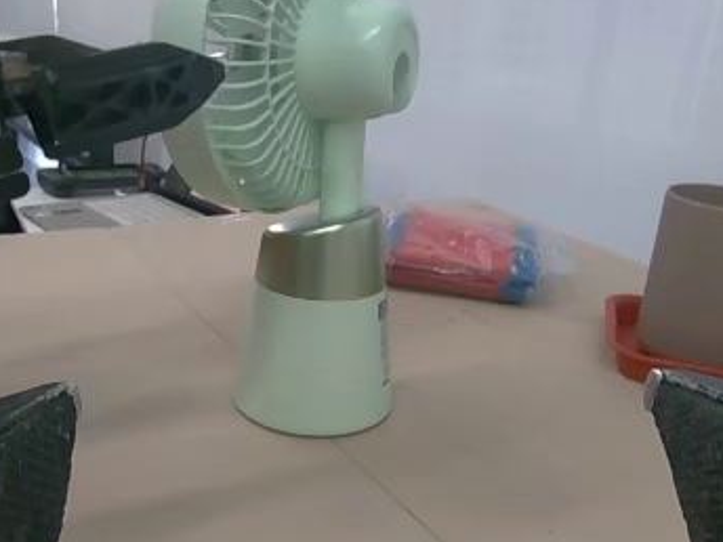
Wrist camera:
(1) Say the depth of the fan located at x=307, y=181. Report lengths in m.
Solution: 0.373m
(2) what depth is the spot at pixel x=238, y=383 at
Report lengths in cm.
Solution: 41.6cm
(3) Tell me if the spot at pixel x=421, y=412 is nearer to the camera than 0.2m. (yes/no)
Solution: no
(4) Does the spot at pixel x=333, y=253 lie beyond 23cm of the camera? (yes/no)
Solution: yes
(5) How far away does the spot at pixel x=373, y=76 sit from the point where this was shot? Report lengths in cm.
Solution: 35.0cm
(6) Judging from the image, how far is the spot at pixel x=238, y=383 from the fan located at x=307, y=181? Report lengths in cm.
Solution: 11.3cm
